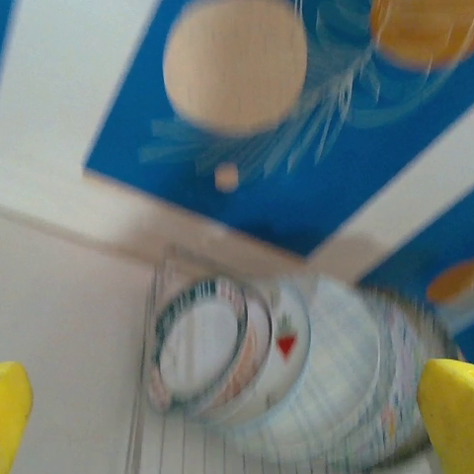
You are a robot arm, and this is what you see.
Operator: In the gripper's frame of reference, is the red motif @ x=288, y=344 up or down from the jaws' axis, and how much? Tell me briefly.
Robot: Move the gripper 253 millimetres down.
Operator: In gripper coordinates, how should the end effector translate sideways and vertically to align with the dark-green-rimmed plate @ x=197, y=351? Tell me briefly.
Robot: Move 29 millimetres left and 269 millimetres down.
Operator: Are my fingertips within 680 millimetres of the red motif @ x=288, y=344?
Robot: Yes.
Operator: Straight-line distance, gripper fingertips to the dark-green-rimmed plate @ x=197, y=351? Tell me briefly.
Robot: It's 410 millimetres.
